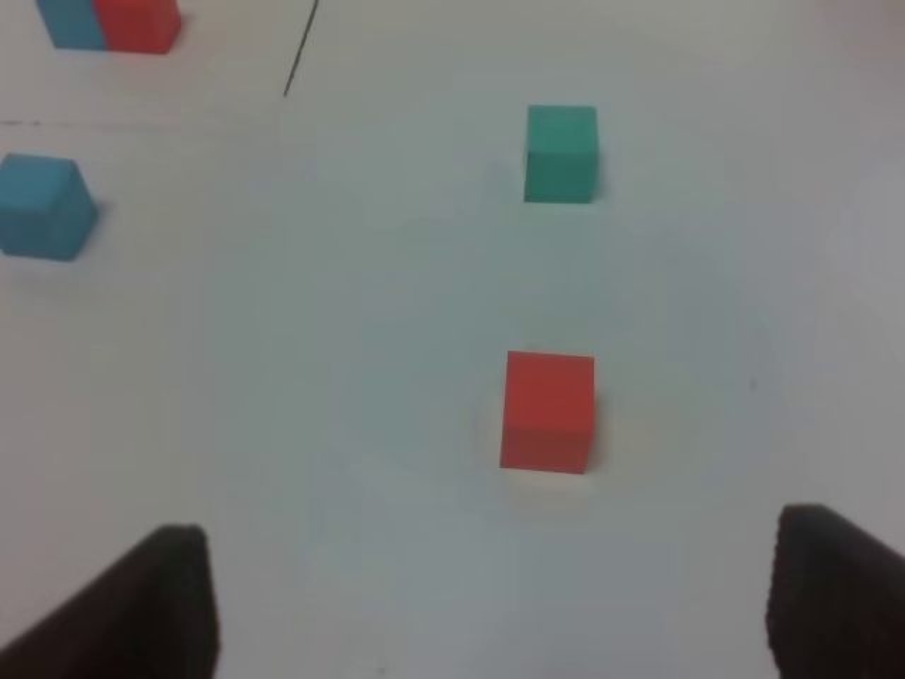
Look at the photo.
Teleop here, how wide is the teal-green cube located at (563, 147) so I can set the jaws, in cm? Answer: About 4.1 centimetres, judging by the image.
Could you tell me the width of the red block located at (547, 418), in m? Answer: It measures about 0.039 metres.
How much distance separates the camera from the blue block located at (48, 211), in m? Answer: Estimated at 0.463 metres.
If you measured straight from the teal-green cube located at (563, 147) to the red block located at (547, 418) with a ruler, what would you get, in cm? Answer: That's roughly 18.7 centimetres.
